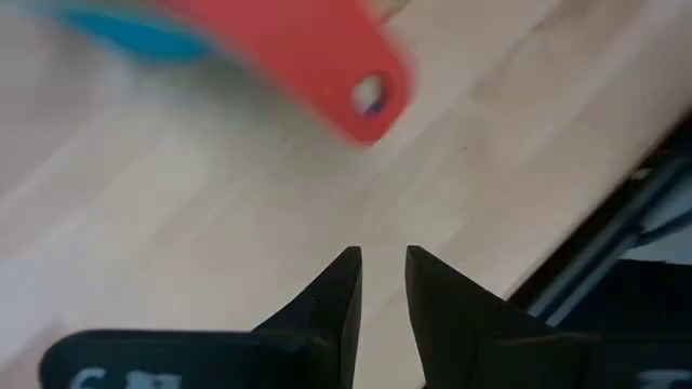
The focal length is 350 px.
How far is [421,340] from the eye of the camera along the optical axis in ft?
0.29

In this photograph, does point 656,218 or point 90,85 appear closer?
point 90,85

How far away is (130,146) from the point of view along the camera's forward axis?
0.482ft

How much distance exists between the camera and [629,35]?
0.604ft

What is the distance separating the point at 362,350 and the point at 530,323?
0.435ft

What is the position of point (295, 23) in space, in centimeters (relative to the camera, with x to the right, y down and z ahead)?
(-1.5, -5.1, 10.0)

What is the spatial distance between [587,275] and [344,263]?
0.16m

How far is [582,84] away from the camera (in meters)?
0.19

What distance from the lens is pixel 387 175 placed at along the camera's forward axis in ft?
0.57

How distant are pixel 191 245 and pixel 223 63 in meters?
0.08

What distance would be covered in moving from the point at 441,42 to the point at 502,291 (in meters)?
0.13

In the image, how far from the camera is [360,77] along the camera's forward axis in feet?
0.37

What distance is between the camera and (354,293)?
2.92 inches

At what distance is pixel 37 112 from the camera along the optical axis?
0.14 metres

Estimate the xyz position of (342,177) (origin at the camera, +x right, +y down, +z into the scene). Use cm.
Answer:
(-0.3, -1.0, 16.8)

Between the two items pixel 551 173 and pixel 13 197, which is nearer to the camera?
pixel 13 197

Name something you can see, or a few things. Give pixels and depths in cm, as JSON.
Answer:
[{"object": "red handle", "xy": [323, 59], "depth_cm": 10.7}]

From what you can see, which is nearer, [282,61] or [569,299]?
[282,61]
